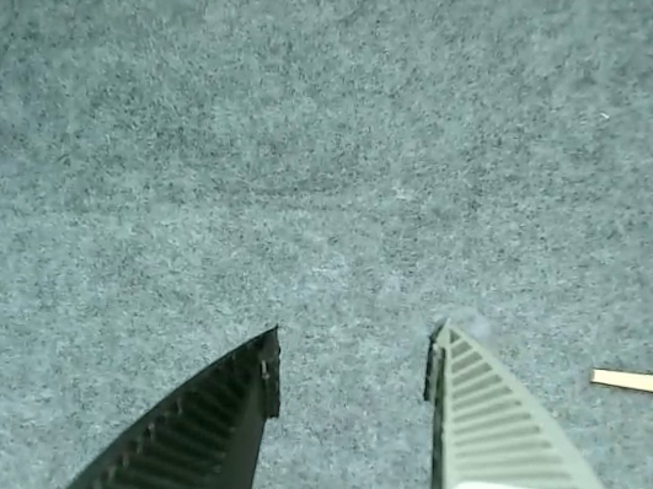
viewer distance to pixel (627, 0) ... 17.3 cm.
pixel (159, 288) z-depth ... 20.8 cm.
pixel (245, 356) z distance from camera ... 12.2 cm.
camera depth of pixel (12, 22) ... 19.3 cm.
